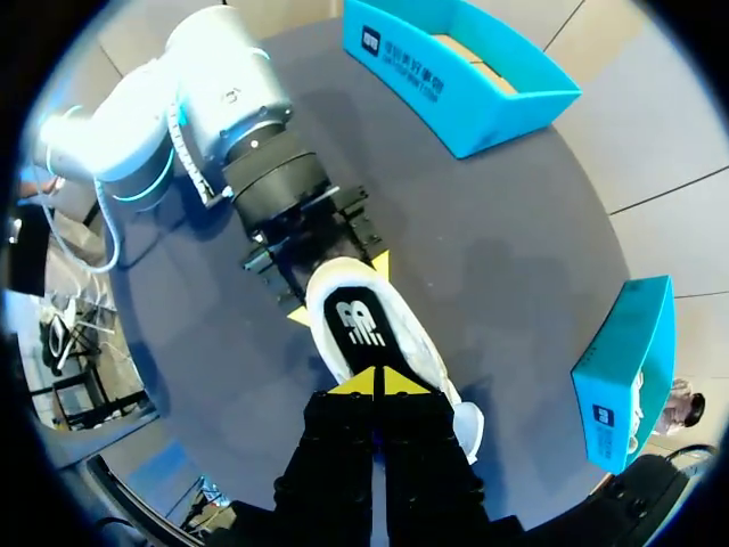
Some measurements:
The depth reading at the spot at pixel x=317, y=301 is 174 mm.
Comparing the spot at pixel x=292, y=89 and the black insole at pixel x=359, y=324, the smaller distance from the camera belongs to the black insole at pixel x=359, y=324.
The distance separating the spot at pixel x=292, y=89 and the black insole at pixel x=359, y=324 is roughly 406 mm.
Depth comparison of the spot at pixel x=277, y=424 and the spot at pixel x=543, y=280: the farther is the spot at pixel x=543, y=280.
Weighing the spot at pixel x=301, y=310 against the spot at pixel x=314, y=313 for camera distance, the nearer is the spot at pixel x=314, y=313.
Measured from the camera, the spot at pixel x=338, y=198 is 205 mm away.
